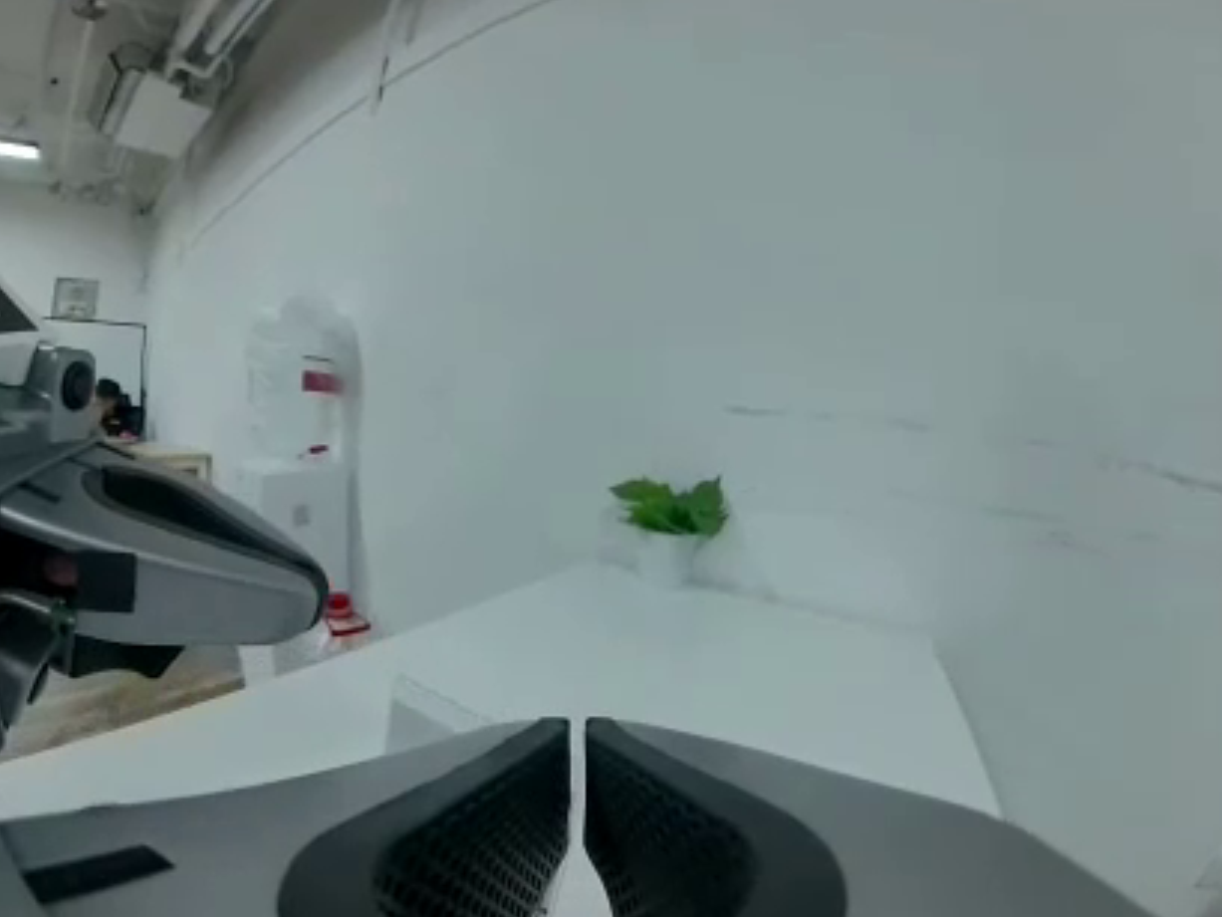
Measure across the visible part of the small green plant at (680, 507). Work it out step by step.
Physical span: about 16.5 cm
Edge pixels: (625, 507), (727, 507)
Span in pixels = 727 - 625 = 102 px
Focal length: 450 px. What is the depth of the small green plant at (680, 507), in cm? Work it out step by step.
Depth = focal length * physical span / span in pixels = 450 * 16.5 / 102 = 72.8 cm
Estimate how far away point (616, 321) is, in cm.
80.8
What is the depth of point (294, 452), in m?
1.153
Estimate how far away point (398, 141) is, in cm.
108.8
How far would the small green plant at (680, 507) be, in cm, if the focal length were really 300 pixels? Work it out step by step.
Depth = focal length * physical span / span in pixels = 300 * 16.5 / 102 = 48.5 cm
